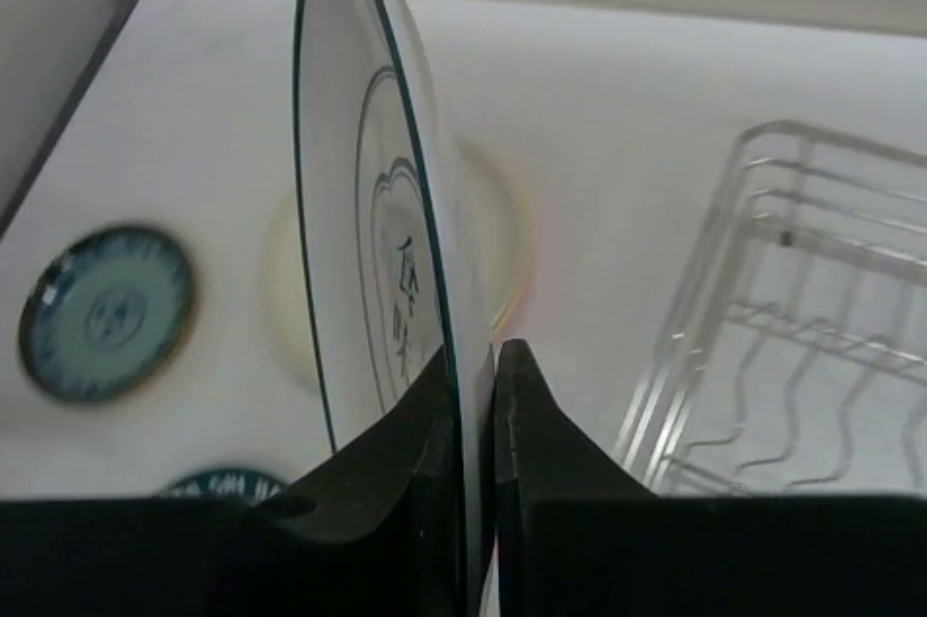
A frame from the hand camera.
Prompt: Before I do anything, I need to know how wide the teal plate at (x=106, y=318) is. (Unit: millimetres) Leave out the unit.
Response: 148

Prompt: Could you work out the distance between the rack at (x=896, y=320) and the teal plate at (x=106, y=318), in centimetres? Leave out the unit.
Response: 57.6

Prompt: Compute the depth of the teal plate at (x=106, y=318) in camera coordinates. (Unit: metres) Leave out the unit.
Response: 0.606

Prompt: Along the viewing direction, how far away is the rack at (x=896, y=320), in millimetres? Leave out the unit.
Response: 476

